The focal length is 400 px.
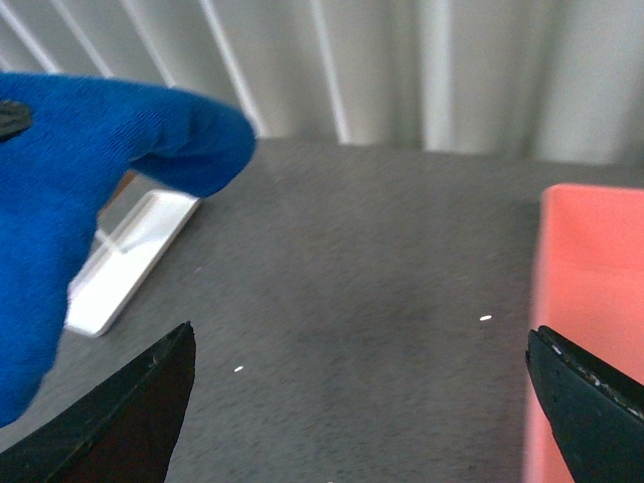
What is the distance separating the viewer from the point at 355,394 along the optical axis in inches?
14.99

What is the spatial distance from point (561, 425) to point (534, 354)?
16 mm

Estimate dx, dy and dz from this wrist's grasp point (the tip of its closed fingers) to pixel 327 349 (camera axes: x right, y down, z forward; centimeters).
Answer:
(-0.2, 8.5, 31.8)

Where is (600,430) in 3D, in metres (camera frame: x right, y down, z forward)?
(0.053, 0.035, 0.076)

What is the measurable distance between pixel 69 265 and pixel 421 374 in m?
0.307

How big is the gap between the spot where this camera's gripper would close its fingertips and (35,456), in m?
0.066

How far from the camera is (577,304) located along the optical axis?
371 millimetres

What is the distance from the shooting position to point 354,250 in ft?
1.615

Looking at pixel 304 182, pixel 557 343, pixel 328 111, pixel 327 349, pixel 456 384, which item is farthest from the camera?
pixel 328 111

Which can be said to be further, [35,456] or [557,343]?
[557,343]

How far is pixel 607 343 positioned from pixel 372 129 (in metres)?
0.417

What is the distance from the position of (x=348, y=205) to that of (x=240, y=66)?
0.930 feet

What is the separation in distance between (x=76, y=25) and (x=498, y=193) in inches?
28.89

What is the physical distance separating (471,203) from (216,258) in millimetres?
339

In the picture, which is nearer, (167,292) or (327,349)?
(327,349)

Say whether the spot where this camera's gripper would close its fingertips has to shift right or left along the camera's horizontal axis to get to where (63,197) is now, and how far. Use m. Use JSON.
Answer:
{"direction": "left", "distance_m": 0.122}

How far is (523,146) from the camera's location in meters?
0.526

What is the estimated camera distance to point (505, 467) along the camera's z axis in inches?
12.32

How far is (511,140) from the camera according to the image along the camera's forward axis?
54.0cm

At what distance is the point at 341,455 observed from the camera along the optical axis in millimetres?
351

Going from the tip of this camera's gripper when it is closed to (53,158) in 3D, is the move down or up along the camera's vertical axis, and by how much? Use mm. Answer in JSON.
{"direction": "up", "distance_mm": 61}

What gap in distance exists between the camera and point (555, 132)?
51.4 cm

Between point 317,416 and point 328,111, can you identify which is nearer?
point 317,416

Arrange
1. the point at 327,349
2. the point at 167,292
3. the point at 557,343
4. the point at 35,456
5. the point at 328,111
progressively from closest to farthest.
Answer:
1. the point at 35,456
2. the point at 557,343
3. the point at 327,349
4. the point at 167,292
5. the point at 328,111

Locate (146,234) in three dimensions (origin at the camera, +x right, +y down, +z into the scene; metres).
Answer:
(-0.270, -0.018, 0.613)

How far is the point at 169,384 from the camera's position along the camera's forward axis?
0.086m

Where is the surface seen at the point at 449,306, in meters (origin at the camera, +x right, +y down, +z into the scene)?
(0.131, 0.062, 0.411)
